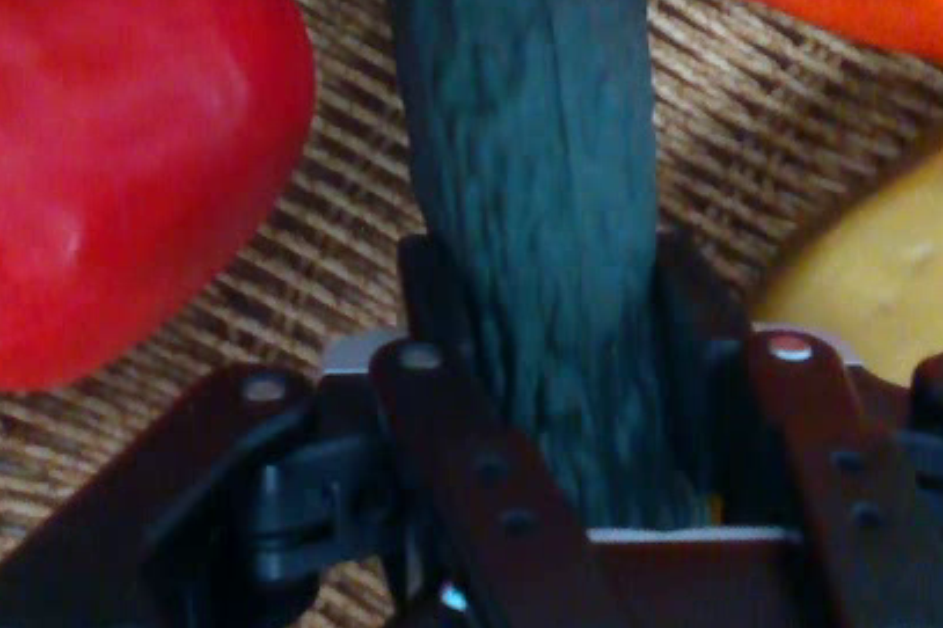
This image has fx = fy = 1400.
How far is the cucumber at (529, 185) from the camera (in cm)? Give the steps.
Physical span ≈ 3.1 cm
Endpoints: (420, 201), (657, 168)
Span in pixels = √((657 − 420)² + (201 − 168)²) = 239 px
Distance = focal length × physical span ÷ span in pixels = 1400 × 3.1 ÷ 239 = 18.2 cm
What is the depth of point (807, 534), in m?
0.113
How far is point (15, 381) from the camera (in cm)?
19.8
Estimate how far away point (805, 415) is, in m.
0.130
